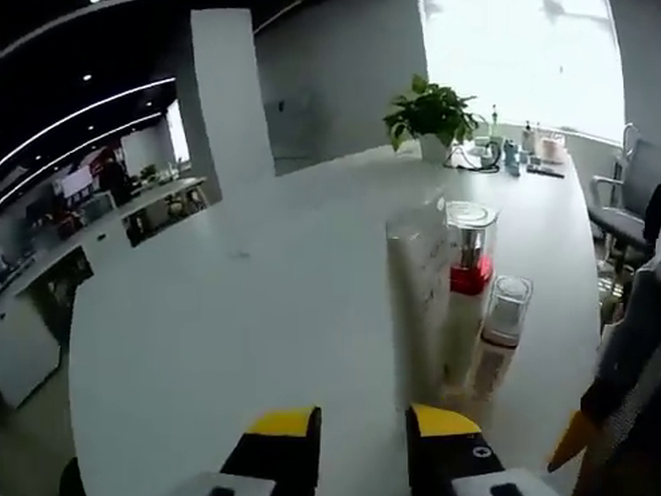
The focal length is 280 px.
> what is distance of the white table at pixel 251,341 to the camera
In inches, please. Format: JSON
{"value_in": 13.0}
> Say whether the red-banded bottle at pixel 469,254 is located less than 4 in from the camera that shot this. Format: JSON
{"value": false}
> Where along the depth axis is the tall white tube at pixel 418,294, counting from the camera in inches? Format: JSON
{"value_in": 4.7}
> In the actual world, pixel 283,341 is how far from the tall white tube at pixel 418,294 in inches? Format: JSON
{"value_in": 9.4}
